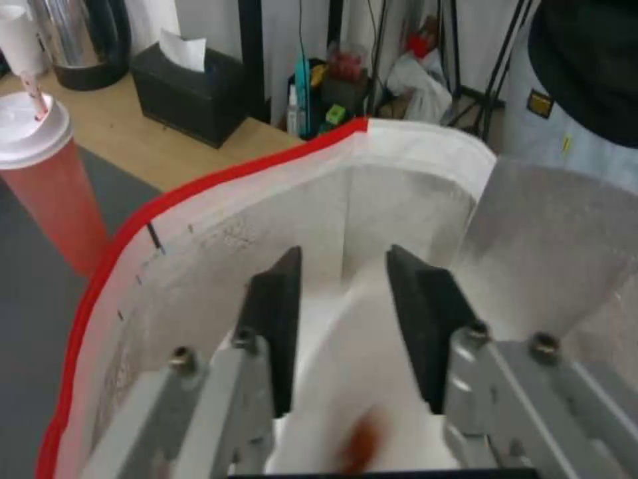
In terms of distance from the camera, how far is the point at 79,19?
681 millimetres

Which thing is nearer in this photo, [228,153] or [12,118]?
[12,118]

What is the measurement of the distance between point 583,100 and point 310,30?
0.835m

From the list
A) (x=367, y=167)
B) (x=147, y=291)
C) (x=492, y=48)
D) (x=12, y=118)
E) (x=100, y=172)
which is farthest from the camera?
(x=492, y=48)

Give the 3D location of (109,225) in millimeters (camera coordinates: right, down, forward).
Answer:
(-352, -21, 533)

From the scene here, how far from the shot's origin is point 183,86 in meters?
0.633

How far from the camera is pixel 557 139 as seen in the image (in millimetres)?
622

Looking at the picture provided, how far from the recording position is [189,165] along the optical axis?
636 mm

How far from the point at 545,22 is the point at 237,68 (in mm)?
598

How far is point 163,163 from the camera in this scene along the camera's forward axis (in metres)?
0.630

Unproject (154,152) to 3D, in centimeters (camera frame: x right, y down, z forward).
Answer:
(-33.5, -13.8, 64.7)

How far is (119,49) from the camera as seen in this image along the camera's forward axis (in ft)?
2.459

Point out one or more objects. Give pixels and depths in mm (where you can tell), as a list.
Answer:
- white round bowl (358, 372)
- takeout bag (199, 232): 199 mm

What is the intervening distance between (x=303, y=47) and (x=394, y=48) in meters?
0.961

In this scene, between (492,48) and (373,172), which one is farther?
(492,48)

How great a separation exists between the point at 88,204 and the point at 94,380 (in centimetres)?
36.0

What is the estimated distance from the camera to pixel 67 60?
0.715 metres

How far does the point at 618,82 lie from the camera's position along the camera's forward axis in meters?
0.492
